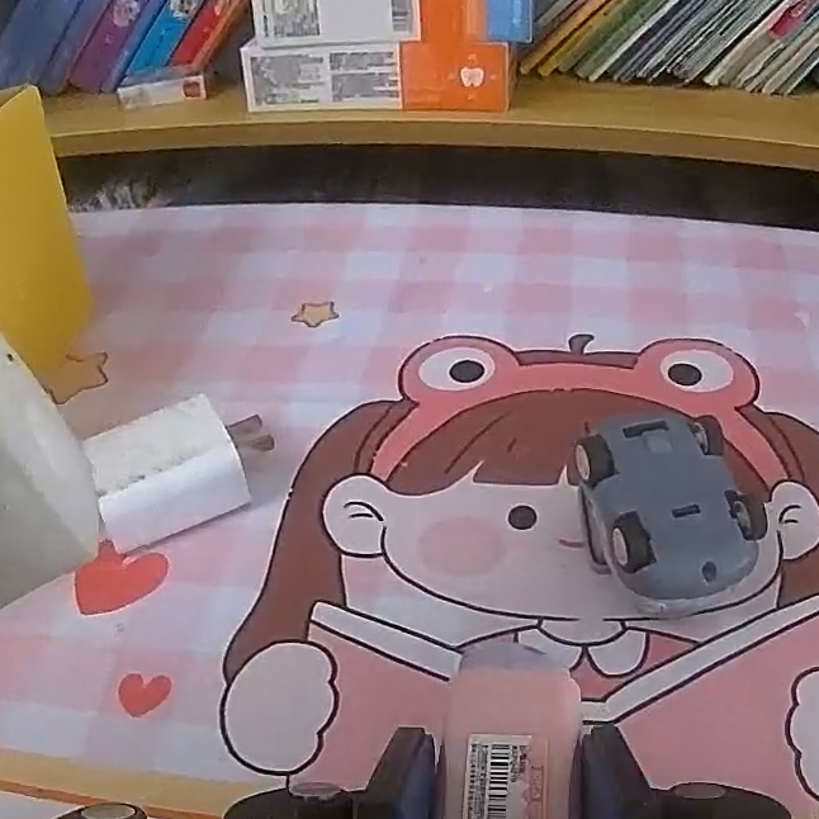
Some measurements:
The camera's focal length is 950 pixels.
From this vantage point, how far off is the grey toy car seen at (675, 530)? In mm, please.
About 256 millimeters.
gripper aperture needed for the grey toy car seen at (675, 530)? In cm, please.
About 4.6 centimeters.
